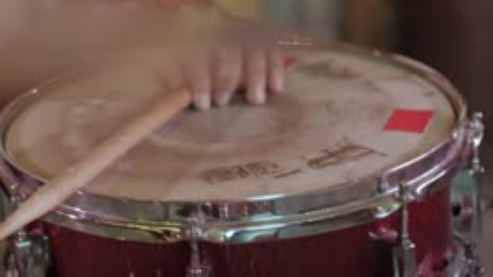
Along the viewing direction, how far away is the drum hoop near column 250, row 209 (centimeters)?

About 125.8 cm.

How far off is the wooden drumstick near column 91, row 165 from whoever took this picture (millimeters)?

1278 mm or so.

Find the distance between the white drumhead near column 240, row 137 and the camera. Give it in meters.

Maybe 1.373 m.

